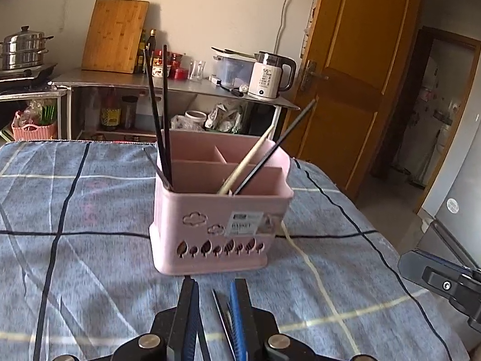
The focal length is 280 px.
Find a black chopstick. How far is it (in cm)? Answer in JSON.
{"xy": [168, 156], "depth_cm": 26.9}
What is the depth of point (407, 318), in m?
0.315
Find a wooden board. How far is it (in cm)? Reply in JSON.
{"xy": [118, 20], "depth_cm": 118.9}
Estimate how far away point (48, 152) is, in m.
0.487
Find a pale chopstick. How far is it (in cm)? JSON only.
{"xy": [247, 160], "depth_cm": 29.4}
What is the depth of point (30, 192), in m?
0.383
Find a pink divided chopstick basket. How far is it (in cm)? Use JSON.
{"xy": [201, 232], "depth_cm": 30.0}
